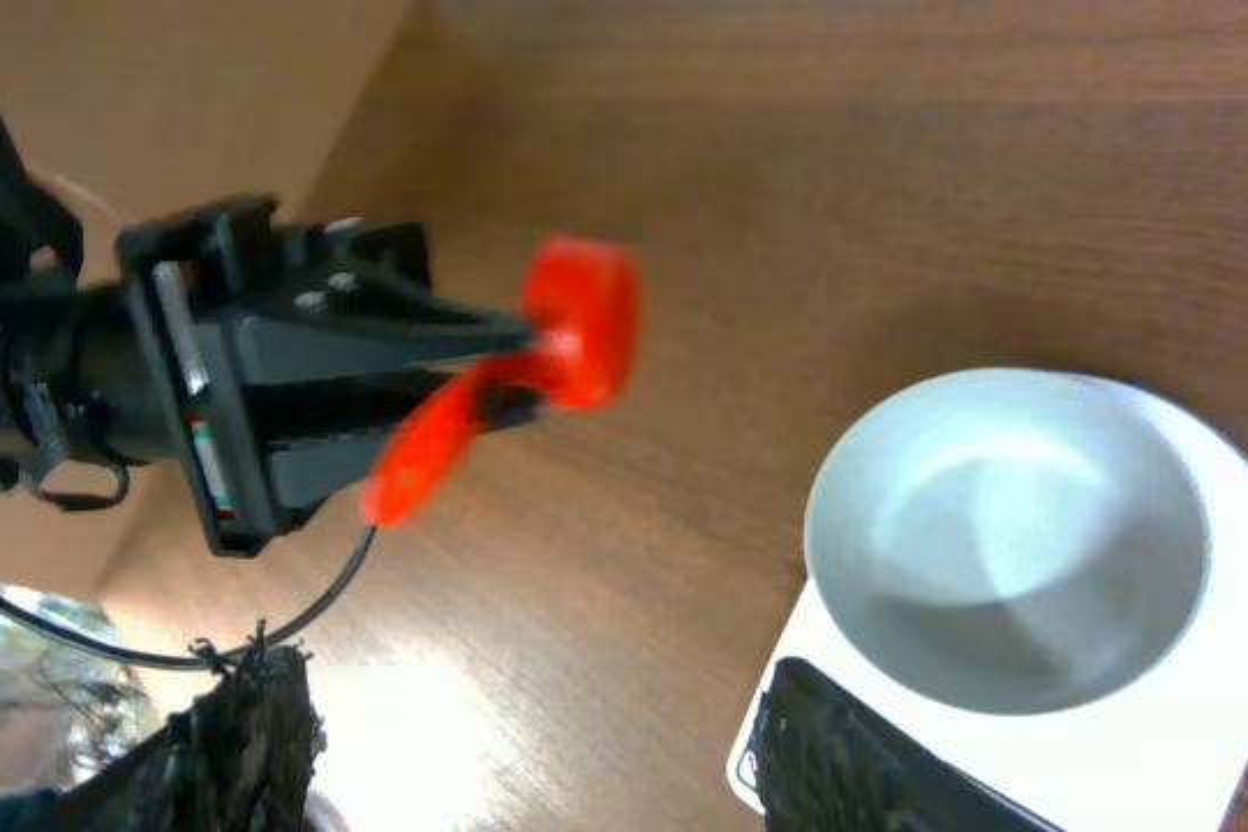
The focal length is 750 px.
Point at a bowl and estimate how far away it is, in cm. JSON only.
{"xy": [1008, 528], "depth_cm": 28.6}
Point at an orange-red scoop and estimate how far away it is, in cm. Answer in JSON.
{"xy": [574, 368], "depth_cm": 23.0}
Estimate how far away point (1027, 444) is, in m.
0.286
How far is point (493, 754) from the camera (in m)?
0.444
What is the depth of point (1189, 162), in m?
0.330
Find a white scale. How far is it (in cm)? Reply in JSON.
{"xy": [1117, 763], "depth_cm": 25.5}
